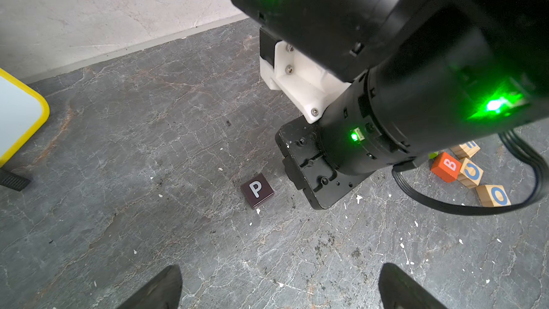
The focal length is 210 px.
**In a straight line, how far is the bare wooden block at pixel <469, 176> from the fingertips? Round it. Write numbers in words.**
Thirteen inches

